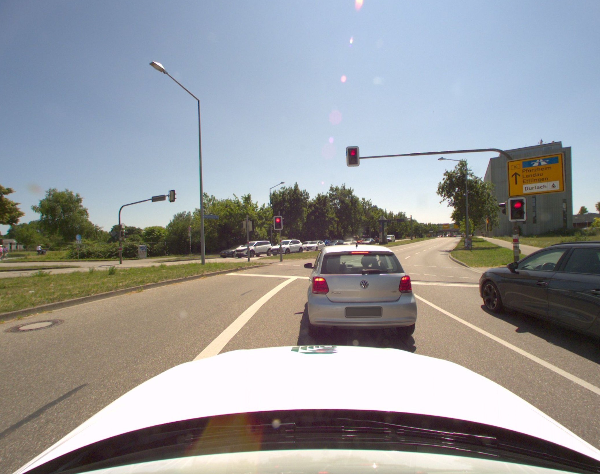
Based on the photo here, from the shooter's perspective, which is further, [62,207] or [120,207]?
[62,207]

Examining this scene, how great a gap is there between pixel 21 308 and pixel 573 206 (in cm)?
10170

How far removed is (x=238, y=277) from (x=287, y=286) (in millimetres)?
3631

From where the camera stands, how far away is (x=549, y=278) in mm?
4088

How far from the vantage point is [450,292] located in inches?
303

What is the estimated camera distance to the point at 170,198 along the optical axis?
2337 centimetres

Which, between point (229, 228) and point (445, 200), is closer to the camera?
point (445, 200)

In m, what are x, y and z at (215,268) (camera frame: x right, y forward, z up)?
(-4.10, 13.75, -1.52)

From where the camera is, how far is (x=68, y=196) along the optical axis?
49.9m

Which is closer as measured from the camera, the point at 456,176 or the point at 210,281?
the point at 210,281

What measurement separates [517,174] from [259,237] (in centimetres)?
4025

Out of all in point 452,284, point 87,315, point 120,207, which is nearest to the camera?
point 87,315

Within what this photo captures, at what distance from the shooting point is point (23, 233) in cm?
8294

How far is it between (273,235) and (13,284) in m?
41.8

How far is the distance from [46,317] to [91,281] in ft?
14.1

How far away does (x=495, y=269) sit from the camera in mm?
5573

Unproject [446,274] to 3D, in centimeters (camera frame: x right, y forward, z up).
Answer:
(636, 1185, -160)

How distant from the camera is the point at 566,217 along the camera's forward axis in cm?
7183

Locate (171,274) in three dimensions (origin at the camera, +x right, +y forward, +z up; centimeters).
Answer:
(-522, 1149, -152)

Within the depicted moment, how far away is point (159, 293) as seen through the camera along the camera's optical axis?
28.5 feet

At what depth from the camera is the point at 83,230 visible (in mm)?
51248

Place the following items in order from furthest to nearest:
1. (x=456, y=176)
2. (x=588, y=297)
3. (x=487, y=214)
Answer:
(x=456, y=176) > (x=487, y=214) > (x=588, y=297)

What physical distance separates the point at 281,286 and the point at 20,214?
3169cm
